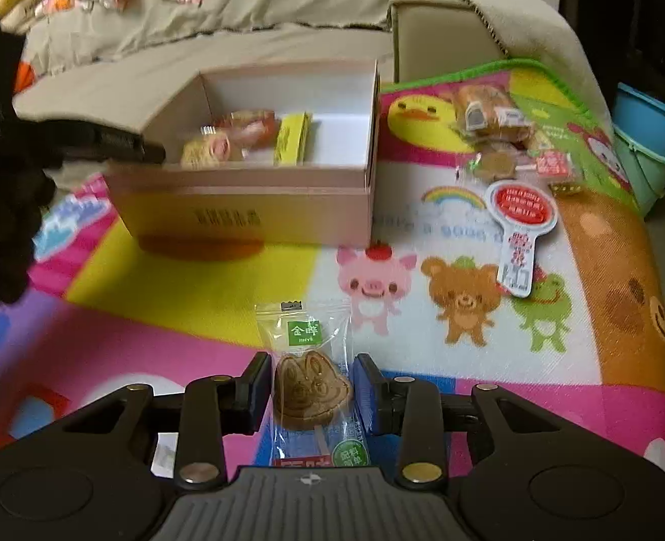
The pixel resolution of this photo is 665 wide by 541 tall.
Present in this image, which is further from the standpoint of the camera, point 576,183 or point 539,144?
point 539,144

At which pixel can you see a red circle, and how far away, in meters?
(521, 214), 0.259 meters

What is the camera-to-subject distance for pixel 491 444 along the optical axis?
6.5 centimetres

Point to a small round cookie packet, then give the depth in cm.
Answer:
[496, 166], 29.5 cm

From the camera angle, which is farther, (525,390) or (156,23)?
(156,23)

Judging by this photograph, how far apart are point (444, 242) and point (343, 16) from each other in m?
0.933

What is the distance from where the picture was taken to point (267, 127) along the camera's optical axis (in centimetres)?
34.6

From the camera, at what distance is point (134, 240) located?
0.284 meters

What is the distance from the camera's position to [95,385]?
0.655ft

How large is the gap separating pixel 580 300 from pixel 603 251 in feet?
0.206

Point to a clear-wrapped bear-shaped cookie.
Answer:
(312, 389)

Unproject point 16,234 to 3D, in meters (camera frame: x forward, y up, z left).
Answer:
(0.172, 0.023, 0.191)

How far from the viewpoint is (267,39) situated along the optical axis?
0.836 m

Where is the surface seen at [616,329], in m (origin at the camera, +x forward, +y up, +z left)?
(0.203, -0.039, -0.194)

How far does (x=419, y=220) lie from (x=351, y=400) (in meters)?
0.186

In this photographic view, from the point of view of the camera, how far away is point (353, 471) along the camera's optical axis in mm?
58

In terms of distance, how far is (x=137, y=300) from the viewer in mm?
244

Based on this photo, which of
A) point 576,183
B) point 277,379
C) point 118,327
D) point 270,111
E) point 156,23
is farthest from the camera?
point 156,23

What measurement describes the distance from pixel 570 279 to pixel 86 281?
1.198 ft

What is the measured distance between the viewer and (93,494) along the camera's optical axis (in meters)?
0.043
